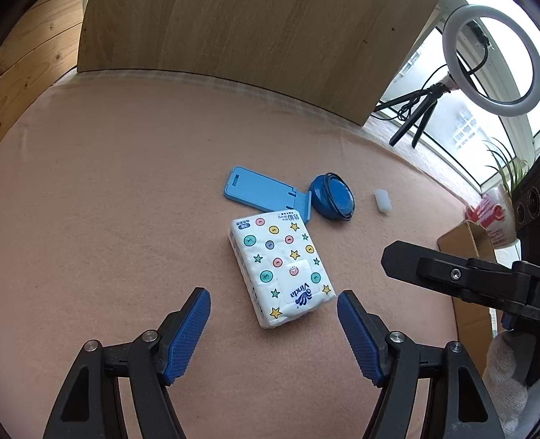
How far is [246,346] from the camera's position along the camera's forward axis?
13.0 cm

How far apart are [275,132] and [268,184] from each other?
9.1 cm

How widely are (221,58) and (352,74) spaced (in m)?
0.21

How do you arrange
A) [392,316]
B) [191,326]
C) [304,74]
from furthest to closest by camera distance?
[304,74], [392,316], [191,326]

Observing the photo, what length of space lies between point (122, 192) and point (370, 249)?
0.24m

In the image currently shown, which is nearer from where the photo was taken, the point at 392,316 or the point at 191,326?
the point at 191,326

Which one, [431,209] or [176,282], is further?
[431,209]

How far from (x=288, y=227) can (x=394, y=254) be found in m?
0.08

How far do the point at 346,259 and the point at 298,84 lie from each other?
0.927ft

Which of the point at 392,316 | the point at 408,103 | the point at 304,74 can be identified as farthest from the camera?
the point at 408,103

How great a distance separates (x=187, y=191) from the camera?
17.3cm

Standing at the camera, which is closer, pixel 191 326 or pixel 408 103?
pixel 191 326

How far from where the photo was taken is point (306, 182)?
227 millimetres

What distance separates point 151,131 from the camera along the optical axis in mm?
191

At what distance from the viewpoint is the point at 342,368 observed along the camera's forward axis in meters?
0.14

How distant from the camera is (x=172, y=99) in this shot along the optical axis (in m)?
0.23

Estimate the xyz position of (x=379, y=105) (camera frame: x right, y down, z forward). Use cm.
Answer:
(25.1, -26.8, 42.0)

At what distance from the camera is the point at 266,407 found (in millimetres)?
109

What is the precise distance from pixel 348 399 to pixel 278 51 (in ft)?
1.40

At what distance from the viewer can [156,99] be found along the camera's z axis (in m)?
0.22

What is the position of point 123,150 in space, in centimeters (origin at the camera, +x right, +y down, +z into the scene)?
(-13.8, -6.7, 16.9)

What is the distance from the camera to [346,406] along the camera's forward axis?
123 millimetres

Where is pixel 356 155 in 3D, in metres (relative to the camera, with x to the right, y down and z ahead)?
(0.126, -0.095, 0.298)
